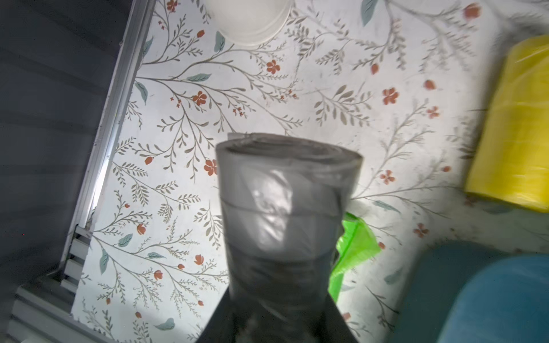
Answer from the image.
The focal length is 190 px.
Is the spot at (310,304) nearer the camera than the spot at (145,172), or is it the reverse? Format: JSON
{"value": "spot at (310,304)"}
Which one is more in the foreground, the spot at (226,123) or the spot at (370,248)? Format: JSON
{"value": "spot at (370,248)"}
Tell me which of the spot at (145,73) and the spot at (453,185) is more distant from the lens. Format: JSON
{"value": "spot at (145,73)"}
Looking at this photo, what's the depth of the spot at (258,13) in m? Format: JSON
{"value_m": 0.180}
what's the real distance the spot at (258,13) to the spot at (145,172)
Report lengths in m. Format: JSON
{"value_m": 0.211}
Estimate, in the real 3D scene, the distance from the spot at (453,185) to the spot at (370,248). Report lengths in m. Format: JSON
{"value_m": 0.116}
dist the spot at (310,304) to the spot at (226,123) in m? Format: JSON
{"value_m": 0.200}
